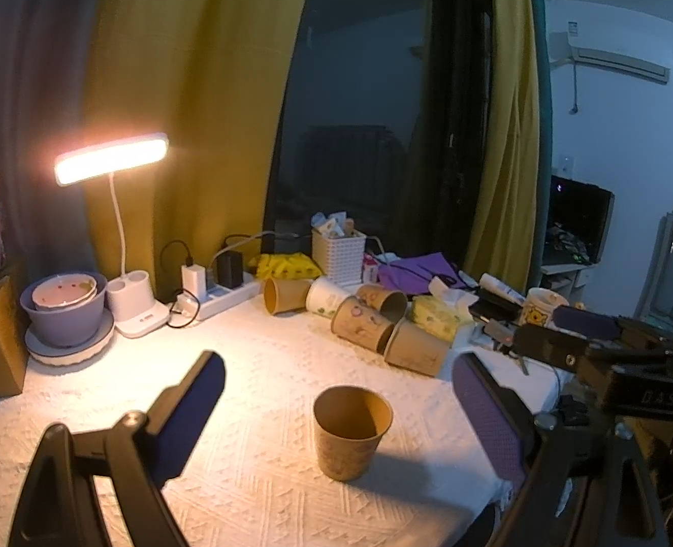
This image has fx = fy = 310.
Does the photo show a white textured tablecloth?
yes
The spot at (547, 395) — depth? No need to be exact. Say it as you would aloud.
thirty-eight centimetres
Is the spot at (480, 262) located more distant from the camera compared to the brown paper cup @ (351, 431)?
yes
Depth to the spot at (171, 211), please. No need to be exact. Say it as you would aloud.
fifty-one centimetres
